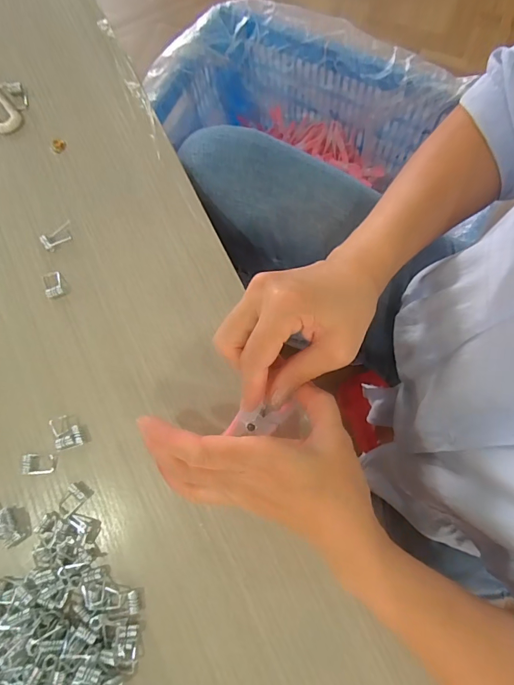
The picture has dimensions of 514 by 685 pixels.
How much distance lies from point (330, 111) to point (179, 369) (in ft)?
2.769

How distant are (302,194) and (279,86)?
2.310 feet

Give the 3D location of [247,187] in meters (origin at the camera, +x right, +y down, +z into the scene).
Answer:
(-0.008, -0.131, 0.355)

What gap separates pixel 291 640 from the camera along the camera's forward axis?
256mm

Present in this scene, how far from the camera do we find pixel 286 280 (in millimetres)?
237

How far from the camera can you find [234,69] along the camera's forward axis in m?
0.916

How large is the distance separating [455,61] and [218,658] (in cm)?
162.7

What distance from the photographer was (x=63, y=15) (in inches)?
16.28

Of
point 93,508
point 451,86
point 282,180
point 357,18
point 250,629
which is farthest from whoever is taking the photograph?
point 357,18

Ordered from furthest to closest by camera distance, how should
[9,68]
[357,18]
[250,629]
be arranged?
1. [357,18]
2. [9,68]
3. [250,629]

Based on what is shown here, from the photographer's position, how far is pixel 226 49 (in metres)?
0.878

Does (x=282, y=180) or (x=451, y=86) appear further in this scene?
(x=451, y=86)

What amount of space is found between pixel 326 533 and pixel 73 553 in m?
0.180

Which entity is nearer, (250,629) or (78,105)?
(250,629)

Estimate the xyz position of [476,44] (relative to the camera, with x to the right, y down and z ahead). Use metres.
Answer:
(0.741, -0.995, 1.393)

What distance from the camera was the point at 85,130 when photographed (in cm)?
37.8

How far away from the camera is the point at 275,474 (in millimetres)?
227

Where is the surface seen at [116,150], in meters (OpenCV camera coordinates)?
(-0.123, -0.167, 0.368)

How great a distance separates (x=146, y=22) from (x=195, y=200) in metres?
1.431

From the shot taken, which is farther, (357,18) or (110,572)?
(357,18)

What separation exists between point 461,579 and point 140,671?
324 mm

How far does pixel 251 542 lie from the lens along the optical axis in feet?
0.887

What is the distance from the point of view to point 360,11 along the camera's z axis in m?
1.305
